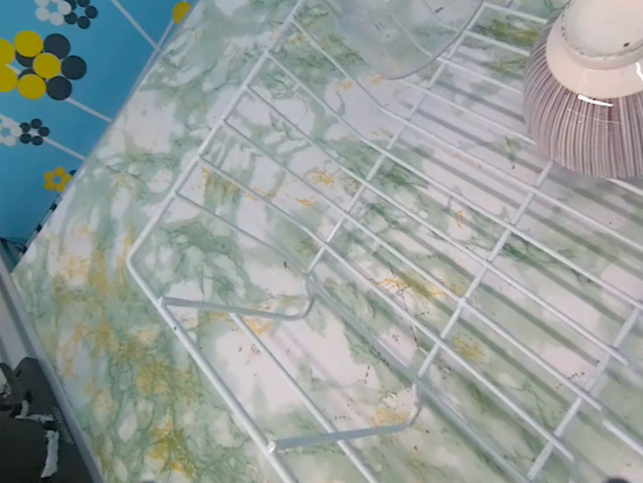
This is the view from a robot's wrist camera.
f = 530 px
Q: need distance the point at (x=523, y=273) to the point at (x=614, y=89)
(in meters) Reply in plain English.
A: The point at (x=614, y=89) lies at a distance from the point at (x=523, y=273) of about 0.116m.
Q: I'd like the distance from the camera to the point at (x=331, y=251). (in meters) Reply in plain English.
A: The distance between the lens and the point at (x=331, y=251) is 0.401m.
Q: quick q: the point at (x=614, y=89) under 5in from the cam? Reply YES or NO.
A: NO
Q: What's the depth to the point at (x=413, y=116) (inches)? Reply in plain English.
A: Along the camera's viewing axis, the point at (x=413, y=116) is 15.7in out.
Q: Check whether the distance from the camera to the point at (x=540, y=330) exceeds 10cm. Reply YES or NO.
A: YES
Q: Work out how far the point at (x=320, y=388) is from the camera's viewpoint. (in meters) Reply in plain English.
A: In this image, the depth of the point at (x=320, y=388) is roughly 0.374m.
